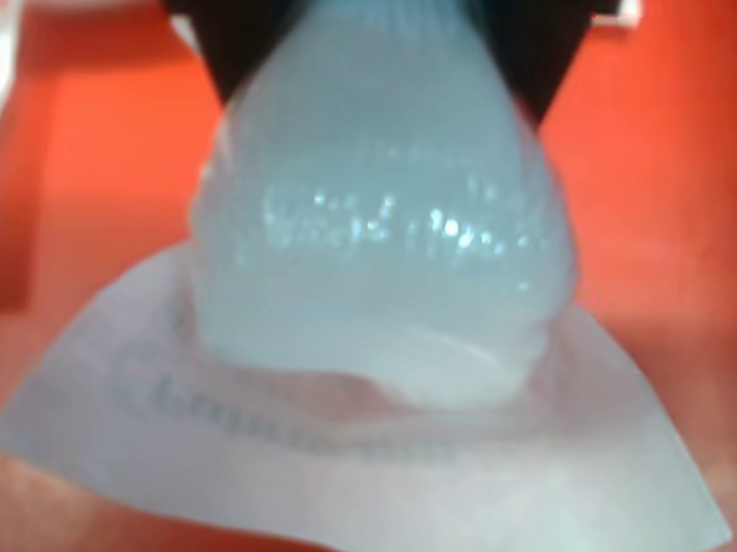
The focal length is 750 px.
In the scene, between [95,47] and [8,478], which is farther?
[95,47]

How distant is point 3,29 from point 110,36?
2.3 cm

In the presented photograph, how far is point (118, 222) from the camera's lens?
0.158 meters

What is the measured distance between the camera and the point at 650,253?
15.2cm

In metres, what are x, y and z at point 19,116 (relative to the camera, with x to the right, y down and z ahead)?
(-0.078, -0.036, 0.170)

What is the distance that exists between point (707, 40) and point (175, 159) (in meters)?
0.123

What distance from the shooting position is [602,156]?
0.162 m

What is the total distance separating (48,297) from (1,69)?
0.185 feet

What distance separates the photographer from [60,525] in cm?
13.3

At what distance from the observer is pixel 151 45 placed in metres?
0.176

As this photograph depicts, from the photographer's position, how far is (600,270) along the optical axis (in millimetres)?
151

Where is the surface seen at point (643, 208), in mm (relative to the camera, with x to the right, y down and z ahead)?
(56, -14, 157)

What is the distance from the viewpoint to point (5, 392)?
0.143 meters

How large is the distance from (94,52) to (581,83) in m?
0.112

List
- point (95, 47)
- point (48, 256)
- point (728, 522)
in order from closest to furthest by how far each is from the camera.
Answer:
point (728, 522)
point (48, 256)
point (95, 47)

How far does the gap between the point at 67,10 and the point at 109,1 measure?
10 mm

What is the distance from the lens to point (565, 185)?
159 mm

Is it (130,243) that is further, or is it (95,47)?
(95,47)

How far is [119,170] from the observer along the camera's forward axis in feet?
0.536

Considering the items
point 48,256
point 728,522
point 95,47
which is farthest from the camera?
point 95,47

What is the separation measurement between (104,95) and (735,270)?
0.139 metres

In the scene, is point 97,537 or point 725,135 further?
point 725,135

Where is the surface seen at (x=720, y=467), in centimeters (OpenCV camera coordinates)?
(6.2, 3.3, 13.5)
